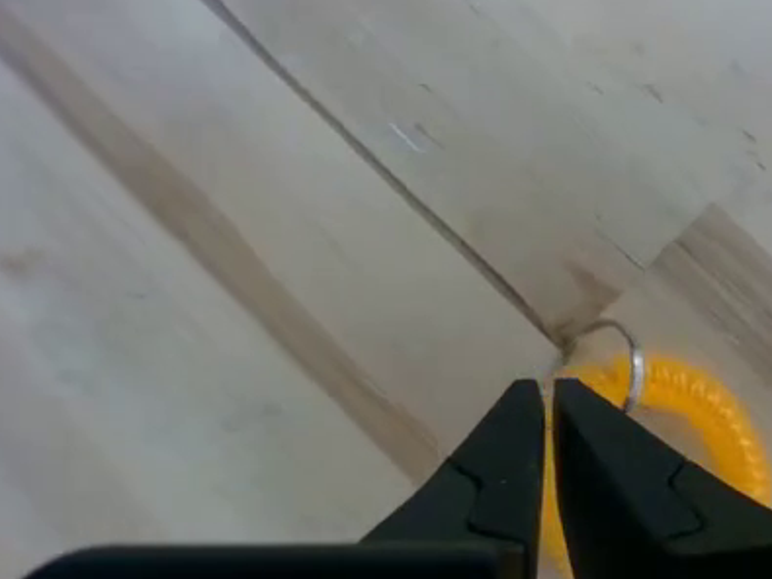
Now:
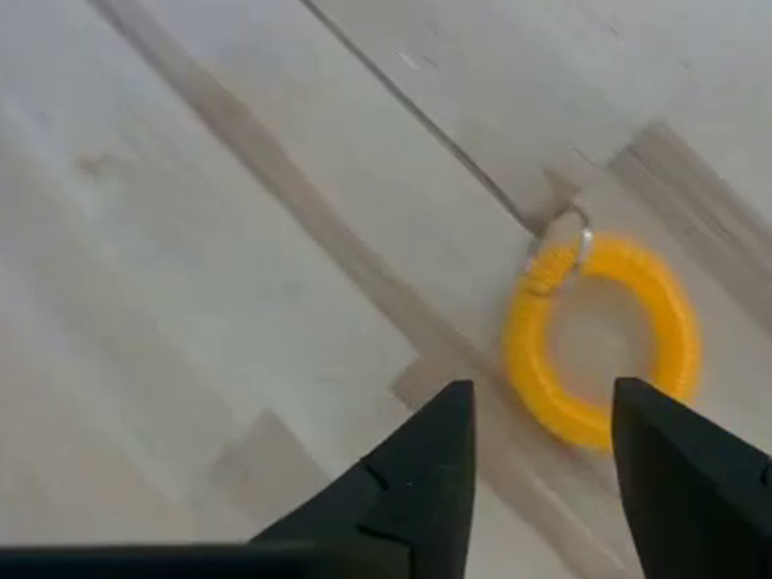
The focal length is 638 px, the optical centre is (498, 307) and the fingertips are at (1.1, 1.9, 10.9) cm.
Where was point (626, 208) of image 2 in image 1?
[675, 315]
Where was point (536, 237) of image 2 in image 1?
[562, 352]
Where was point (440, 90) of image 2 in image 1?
[441, 172]
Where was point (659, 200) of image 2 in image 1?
[717, 306]
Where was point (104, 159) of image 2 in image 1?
[29, 256]
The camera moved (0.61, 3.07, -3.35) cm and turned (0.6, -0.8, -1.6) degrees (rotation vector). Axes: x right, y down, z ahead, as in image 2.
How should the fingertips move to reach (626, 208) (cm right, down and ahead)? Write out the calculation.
Match in image 1: (675, 315)
Lens distortion: small
Without the rotation = (675, 315) rotated by (-0.6, 0.8, 1.6) degrees = (684, 327)
Shift in y = 327 − 208 = 119 px
Pixels from centre = 327 − 307 = 20 px
Depth = (focal length × move down − pixels from centre × move ahead) / shift = (638 × 3.07 − 20 × (-3.35)) / 119 = (1958.66 − (-67)) / 119 = 2025.66 / 119 = 17.0 cm
Right of the camera = (x − centre x) × depth / focal length = (626 − 498) × 17.0 / 638 = 3.4 cm
Down from the camera = (y − centre y) × depth / focal length = (208 − 307) × 17.0 / 638 = -2.6 cm
From the fingertips = (right, down, depth) − fingertips = (3.4, -2.6, 17.0) − (1.1, 1.9, 10.9) = (2.3, -4.5, 6.1) cm
Would closing now pinch that exact spot? no
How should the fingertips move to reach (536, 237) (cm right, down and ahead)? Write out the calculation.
Match in image 1: (562, 352)
Lens distortion: small
Without the rotation = (562, 352) rotated by (-0.6, 0.8, 1.6) degrees = (570, 361)
Shift in y = 361 − 237 = 124 px
Pixels from centre = 361 − 307 = 54 px
Depth = (focal length × move down − pixels from centre × move ahead) / shift = (638 × 3.07 − 54 × (-3.35)) / 124 = (1958.66 − (-180.9)) / 124 = 2139.56 / 124 = 17.3 cm
Right of the camera = (x − centre x) × depth / focal length = (536 − 498) × 17.3 / 638 = 1.0 cm
Down from the camera = (y − centre y) × depth / focal length = (237 − 307) × 17.3 / 638 = -1.9 cm
From the fingertips = (right, down, depth) − fingertips = (1.0, -1.9, 17.3) − (1.1, 1.9, 10.9) = (-0.1, -3.8, 6.4) cm
Would closing now pinch that exact spot? no
